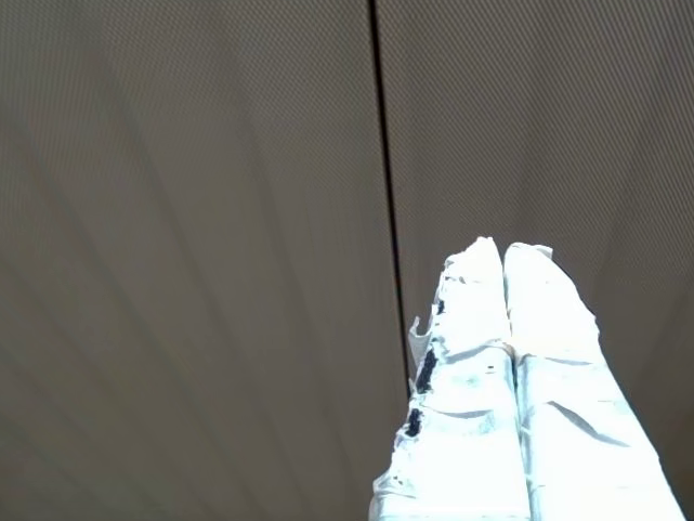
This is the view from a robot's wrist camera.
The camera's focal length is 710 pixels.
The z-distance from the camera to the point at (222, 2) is 9 in.
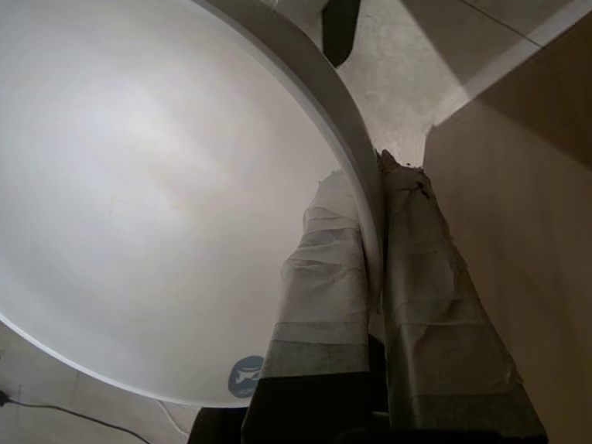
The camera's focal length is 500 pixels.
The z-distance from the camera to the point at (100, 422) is 59 in.
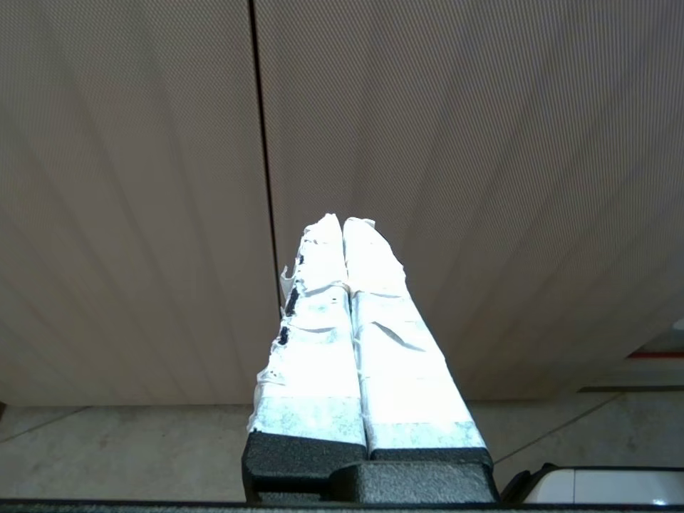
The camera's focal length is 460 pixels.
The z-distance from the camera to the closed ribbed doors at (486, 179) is 12 in.
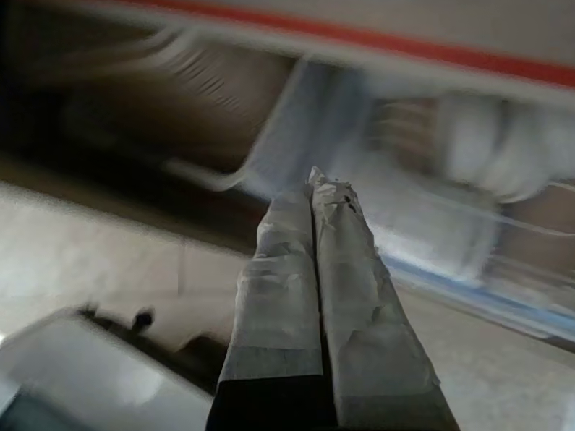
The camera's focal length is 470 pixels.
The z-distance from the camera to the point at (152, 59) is 14 in.
